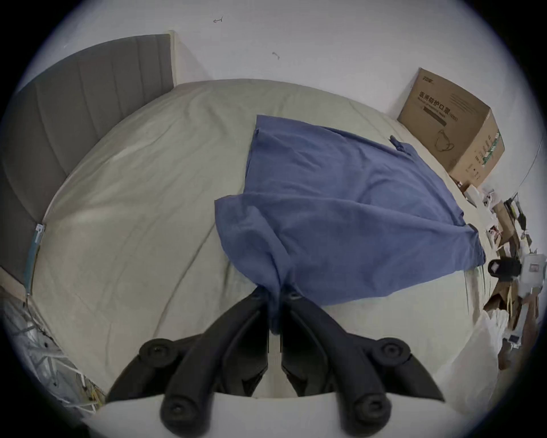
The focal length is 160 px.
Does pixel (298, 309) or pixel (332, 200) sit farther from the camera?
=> pixel (332, 200)
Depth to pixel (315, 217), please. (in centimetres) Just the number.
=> 18.0
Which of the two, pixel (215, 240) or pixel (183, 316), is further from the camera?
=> pixel (215, 240)
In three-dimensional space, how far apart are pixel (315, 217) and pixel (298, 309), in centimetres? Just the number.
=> 12.2
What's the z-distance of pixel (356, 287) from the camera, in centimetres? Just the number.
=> 14.2
